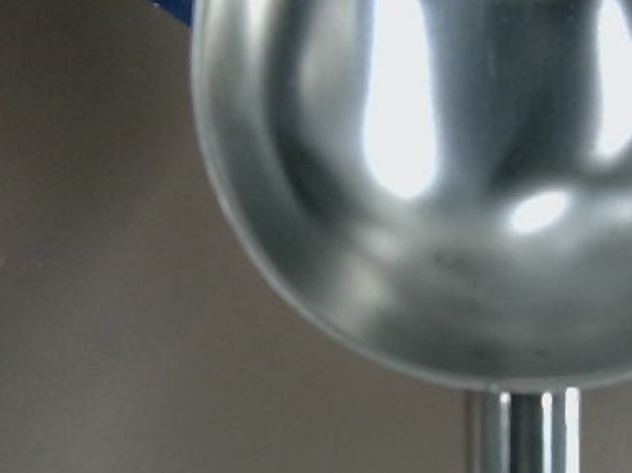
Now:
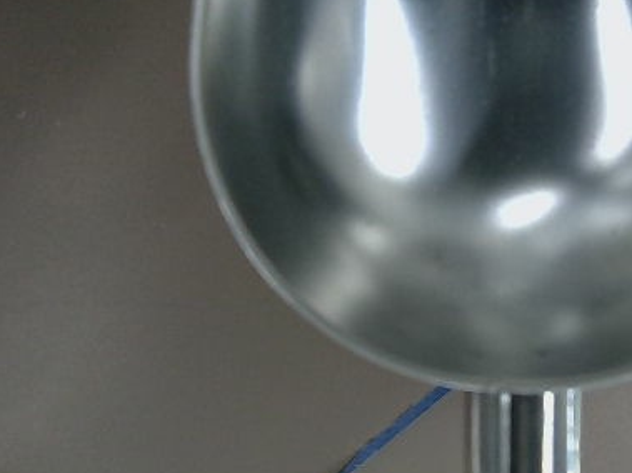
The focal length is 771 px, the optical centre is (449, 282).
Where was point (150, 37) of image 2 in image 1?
[123, 163]
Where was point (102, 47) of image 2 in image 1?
[75, 180]
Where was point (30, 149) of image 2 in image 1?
[15, 293]
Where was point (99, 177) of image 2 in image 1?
[89, 312]
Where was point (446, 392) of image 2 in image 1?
out of view
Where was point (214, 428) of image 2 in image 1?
out of view
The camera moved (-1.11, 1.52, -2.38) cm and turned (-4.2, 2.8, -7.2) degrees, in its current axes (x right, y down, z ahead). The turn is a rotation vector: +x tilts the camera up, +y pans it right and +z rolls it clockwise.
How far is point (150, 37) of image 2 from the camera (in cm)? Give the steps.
Same point in image 1: (123, 163)
Lens distortion: small
Without the rotation = (123, 163) rotated by (4.2, -2.8, 7.2) degrees = (94, 57)
Disparity in x = 94 - 150 = -56 px
Pixels from centre = 94 - 449 = -355 px
Depth = (focal length × move right - pixels from centre × move ahead) / disparity = (771 × (-1.11) - (-355) × (-2.38)) / (-56) = (-855.81 - 844.9) / (-56) = -1700.71 / (-56) = 30.4 cm
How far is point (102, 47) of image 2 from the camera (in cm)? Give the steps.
Same point in image 1: (75, 180)
Lens distortion: small
Without the rotation = (75, 180) rotated by (4.2, -2.8, 7.2) degrees = (41, 68)
Disparity in x = 41 - 102 = -61 px
Pixels from centre = 41 - 449 = -408 px
Depth = (focal length × move right - pixels from centre × move ahead) / disparity = (771 × (-1.11) - (-408) × (-2.38)) / (-61) = (-855.81 - 971.04) / (-61) = -1826.85 / (-61) = 29.9 cm
